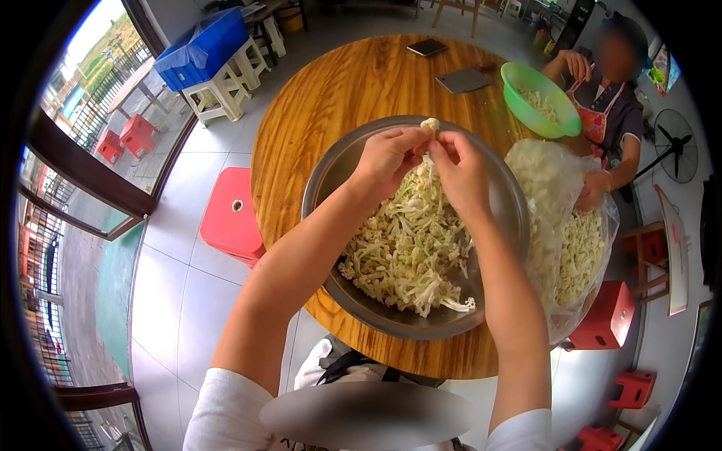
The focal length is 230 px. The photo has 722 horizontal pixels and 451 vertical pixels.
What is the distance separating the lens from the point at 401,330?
275 mm

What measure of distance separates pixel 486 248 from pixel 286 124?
507mm

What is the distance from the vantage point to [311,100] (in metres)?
0.517

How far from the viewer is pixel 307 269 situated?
255 millimetres

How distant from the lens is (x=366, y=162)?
0.883 feet

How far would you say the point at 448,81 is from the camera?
1.784ft

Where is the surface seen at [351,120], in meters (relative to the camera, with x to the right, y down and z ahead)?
(-0.038, -0.262, 0.494)

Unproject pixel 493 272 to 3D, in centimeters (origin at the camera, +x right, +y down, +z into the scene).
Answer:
(15.3, 4.9, 24.7)

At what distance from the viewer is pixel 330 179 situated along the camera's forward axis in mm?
340

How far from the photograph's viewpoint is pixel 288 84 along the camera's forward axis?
542mm

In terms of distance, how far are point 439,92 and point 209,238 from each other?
132.4cm

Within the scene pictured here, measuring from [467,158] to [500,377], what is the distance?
0.965ft

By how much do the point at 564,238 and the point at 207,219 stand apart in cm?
161.8

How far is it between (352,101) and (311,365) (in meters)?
0.645

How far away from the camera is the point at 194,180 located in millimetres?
1225

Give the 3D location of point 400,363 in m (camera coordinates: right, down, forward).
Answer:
(0.057, 0.229, 0.353)

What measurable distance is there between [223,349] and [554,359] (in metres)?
1.693

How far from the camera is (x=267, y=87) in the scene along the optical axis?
1.537 meters
